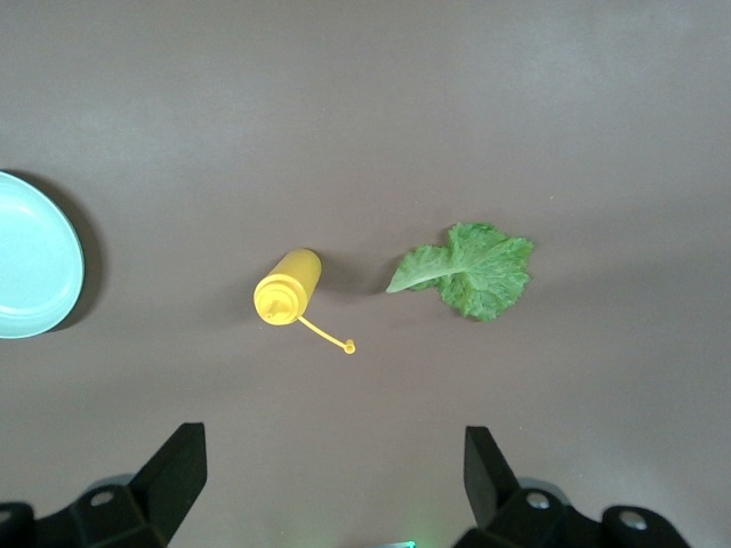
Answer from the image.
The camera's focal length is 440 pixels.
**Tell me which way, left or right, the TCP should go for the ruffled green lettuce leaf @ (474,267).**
For the ruffled green lettuce leaf @ (474,267), it's right.

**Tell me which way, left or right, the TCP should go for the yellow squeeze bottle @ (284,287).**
For the yellow squeeze bottle @ (284,287), it's left.

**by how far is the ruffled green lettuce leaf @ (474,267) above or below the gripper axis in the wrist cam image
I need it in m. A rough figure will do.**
Go 0.03 metres up.

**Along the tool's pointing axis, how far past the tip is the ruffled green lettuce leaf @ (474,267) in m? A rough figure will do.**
Close to 0.35 metres.

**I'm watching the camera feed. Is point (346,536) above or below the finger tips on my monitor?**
In the photo, point (346,536) is below the finger tips.

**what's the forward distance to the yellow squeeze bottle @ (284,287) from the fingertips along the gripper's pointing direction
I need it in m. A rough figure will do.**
Approx. 0.22 metres.

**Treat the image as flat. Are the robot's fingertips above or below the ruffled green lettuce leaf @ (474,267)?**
In the image, the robot's fingertips are below the ruffled green lettuce leaf @ (474,267).

